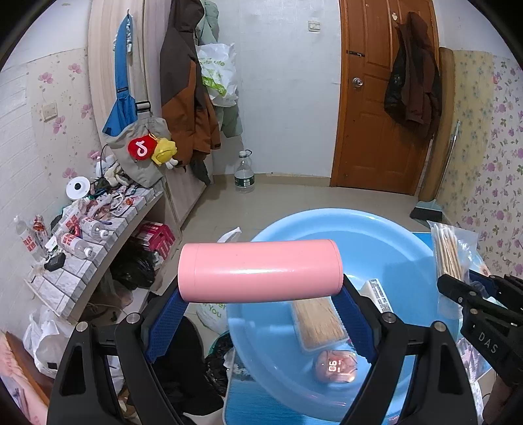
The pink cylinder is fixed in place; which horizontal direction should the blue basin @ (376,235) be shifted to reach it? left
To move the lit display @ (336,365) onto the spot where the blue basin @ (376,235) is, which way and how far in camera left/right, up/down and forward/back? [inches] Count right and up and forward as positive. (3.3, 5.2, 3.5)
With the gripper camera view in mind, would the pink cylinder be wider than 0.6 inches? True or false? true
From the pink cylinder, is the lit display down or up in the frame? down
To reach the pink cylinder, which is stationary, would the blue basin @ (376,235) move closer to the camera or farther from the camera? closer
